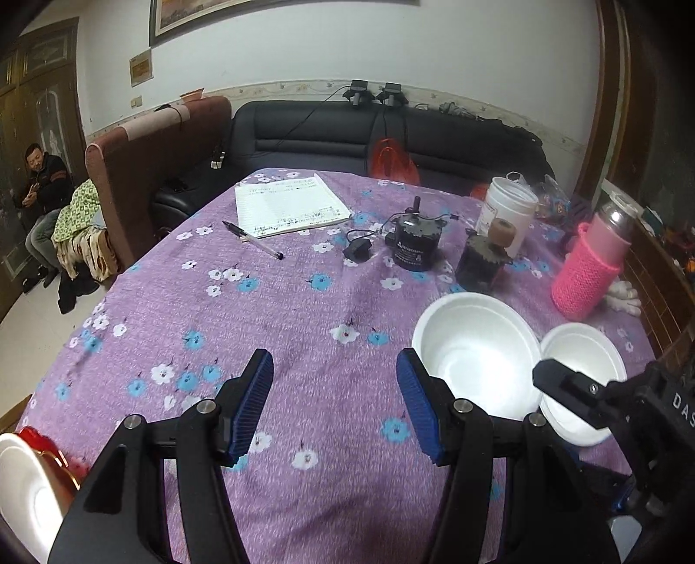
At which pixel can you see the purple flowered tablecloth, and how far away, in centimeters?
(304, 313), 27.1 centimeters

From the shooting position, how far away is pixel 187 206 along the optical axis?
1017 mm

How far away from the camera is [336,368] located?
22.6cm

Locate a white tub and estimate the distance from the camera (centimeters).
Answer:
[506,213], 30.8 centimeters

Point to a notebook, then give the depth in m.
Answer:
[291,208], 0.424 m

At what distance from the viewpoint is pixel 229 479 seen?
0.147m

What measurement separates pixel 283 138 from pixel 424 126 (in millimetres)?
718

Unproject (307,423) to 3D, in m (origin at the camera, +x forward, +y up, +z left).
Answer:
(0.189, -0.108, 0.021)

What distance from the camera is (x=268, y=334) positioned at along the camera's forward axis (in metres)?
0.248

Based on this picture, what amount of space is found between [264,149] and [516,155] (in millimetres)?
1333

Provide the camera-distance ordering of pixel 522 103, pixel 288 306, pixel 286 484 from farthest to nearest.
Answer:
pixel 522 103, pixel 288 306, pixel 286 484

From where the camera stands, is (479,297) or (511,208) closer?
(479,297)

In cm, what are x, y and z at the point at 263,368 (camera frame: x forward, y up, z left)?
(10.2, -3.4, 2.9)

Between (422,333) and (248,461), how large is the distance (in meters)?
0.166

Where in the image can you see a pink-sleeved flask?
(587, 273)

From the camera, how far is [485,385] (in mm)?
203

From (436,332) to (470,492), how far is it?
0.603ft

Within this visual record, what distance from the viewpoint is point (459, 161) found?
1132 mm

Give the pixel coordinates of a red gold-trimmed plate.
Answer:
(37, 438)

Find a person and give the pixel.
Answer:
[44,187]

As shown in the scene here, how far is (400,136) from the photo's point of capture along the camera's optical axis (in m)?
1.128

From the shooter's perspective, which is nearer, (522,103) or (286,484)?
(286,484)

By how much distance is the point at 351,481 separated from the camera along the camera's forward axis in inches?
6.09
